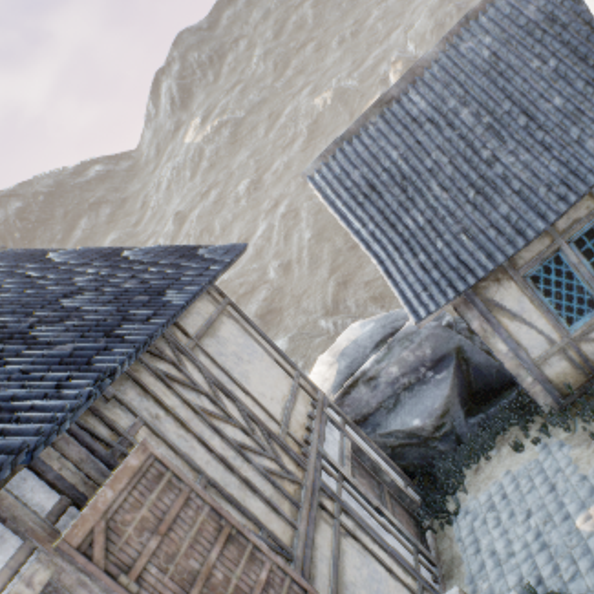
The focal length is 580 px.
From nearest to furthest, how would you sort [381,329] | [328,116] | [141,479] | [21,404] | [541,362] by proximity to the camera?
1. [21,404]
2. [141,479]
3. [541,362]
4. [381,329]
5. [328,116]

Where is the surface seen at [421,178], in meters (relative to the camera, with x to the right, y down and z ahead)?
(2.17, -2.00, 10.11)

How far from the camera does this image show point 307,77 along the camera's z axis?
3179 inches

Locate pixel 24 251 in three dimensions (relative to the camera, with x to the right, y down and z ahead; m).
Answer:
(-5.00, -0.78, 11.47)

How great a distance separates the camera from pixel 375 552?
767cm

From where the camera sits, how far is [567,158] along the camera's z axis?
8825 mm

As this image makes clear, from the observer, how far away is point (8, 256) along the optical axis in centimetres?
1094

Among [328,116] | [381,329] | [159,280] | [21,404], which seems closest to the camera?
[21,404]

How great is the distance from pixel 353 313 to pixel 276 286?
10.5 meters

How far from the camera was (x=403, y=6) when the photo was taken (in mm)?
75671

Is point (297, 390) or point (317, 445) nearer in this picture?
point (317, 445)

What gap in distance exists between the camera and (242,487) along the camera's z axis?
646 cm

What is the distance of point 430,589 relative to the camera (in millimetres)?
8164

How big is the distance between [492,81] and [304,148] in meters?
56.6

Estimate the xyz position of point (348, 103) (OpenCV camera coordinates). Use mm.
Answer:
(5855, -20689, 65323)

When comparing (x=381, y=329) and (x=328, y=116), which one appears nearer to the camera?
(x=381, y=329)

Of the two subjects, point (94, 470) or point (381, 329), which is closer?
point (94, 470)

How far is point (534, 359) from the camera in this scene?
31.8 feet

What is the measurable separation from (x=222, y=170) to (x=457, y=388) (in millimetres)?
69385

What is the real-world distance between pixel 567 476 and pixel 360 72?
6585cm

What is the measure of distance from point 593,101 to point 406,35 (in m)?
63.4

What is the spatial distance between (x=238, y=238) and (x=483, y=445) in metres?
51.6

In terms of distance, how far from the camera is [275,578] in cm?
506
